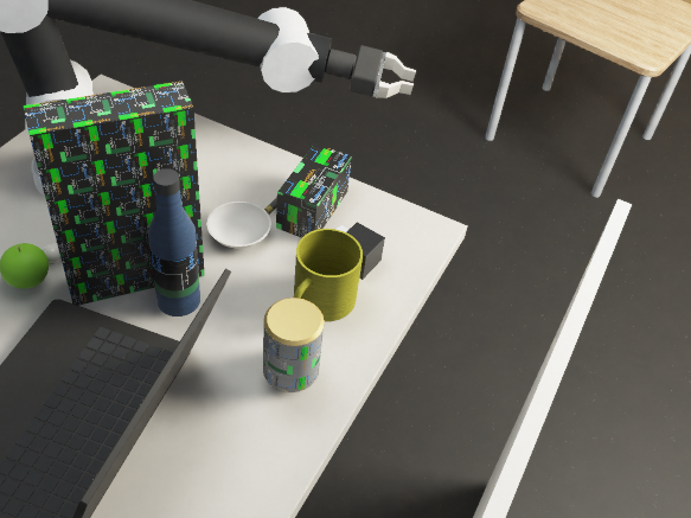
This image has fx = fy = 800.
Which one's nearer, the laptop near 53,424 or the bowl near 238,224?
[A] the bowl
[B] the laptop

[B] the laptop

Can you see whether point 88,270 or point 570,235 is farther from the camera?
[A] point 88,270
[B] point 570,235

[B] point 570,235

Pick the farther one: the bottle near 173,249 or the mug near 331,261.
[A] the mug
[B] the bottle

[A] the mug

Say the depth of point 505,332.
[A] 2.029 m
[B] 3.645 m

[A] 2.029 m

Estimate how far from the lens point 187,294 is.
[A] 1.548 m
[B] 1.076 m
[C] 0.747 m

[B] 1.076 m

How far away from the viewer does point 338,238 sit?
[A] 2.348 m
[B] 1.117 m

[B] 1.117 m

Please tell me the depth of point 55,87 as seen from the camera.
[A] 0.531 m
[B] 1.103 m

[B] 1.103 m

